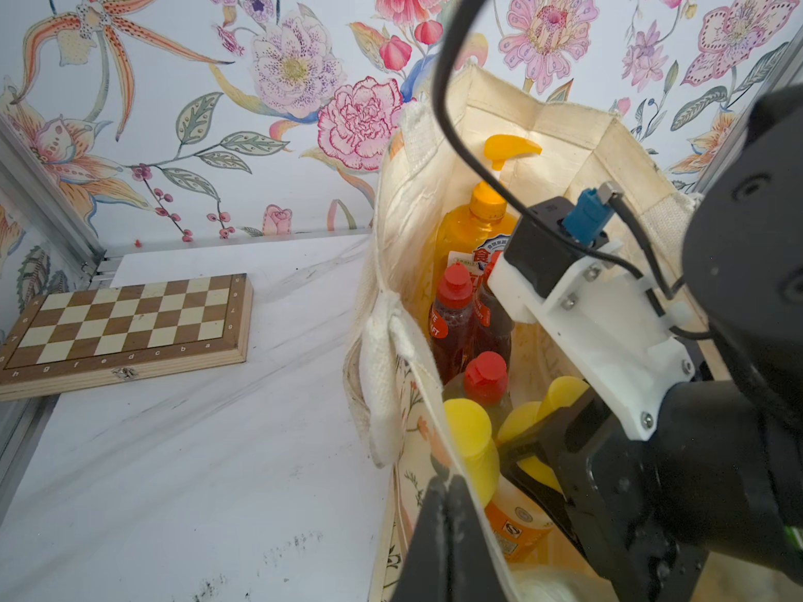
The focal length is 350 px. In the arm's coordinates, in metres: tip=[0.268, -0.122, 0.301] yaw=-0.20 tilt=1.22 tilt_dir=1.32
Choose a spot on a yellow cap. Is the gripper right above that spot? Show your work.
Yellow cap: pixel (469, 421)
Going straight down, the gripper lands at: (410, 600)
Gap right in the picture ≈ 0.019 m
Gap up in the picture ≈ 0.052 m
Picture right, in the arm's axes = (cos(yaw), sin(yaw)) = (cos(-0.20), sin(-0.20)) = (0.980, -0.199)
Picture up, in the arm's axes = (-sin(yaw), cos(yaw)) = (0.199, 0.980)
Move = gap right × picture right + gap up × picture up = 0.019 × (0.980, -0.199) + 0.052 × (0.199, 0.980) = (0.029, 0.047) m
New position = tip + move = (0.268, -0.122) + (0.029, 0.047) = (0.297, -0.075) m
Distance to move = √(0.029² + 0.047²) = 0.055 m
Lined up (within 0.02 m)? 0.055 ≥ 0.02, so no
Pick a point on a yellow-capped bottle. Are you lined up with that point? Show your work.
Yellow-capped bottle: pixel (476, 226)
Going straight down, the gripper lands at: (410, 600)
Gap right in the picture ≈ 0.038 m
Gap up in the picture ≈ 0.247 m
Picture right, in the arm's axes = (cos(yaw), sin(yaw)) = (cos(-0.20), sin(-0.20)) = (0.980, -0.199)
Picture up, in the arm's axes = (-sin(yaw), cos(yaw)) = (0.199, 0.980)
Move = gap right × picture right + gap up × picture up = 0.038 × (0.980, -0.199) + 0.247 × (0.199, 0.980) = (0.086, 0.234) m
New position = tip + move = (0.268, -0.122) + (0.086, 0.234) = (0.354, 0.112) m
Distance to move = √(0.086² + 0.234²) = 0.249 m
Lined up (within 0.02 m)? 0.249 ≥ 0.02, so no
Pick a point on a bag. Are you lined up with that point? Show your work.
Bag: pixel (551, 123)
Going straight down, the gripper lands at: (410, 600)
Gap right in the picture ≈ 0.092 m
Gap up in the picture ≈ 0.285 m
Picture right, in the arm's axes = (cos(yaw), sin(yaw)) = (cos(-0.20), sin(-0.20)) = (0.980, -0.199)
Picture up, in the arm's axes = (-sin(yaw), cos(yaw)) = (0.199, 0.980)
Move = gap right × picture right + gap up × picture up = 0.092 × (0.980, -0.199) + 0.285 × (0.199, 0.980) = (0.147, 0.261) m
New position = tip + move = (0.268, -0.122) + (0.147, 0.261) = (0.415, 0.139) m
Distance to move = √(0.147² + 0.261²) = 0.300 m
Lined up (within 0.02 m)? 0.300 ≥ 0.02, so no
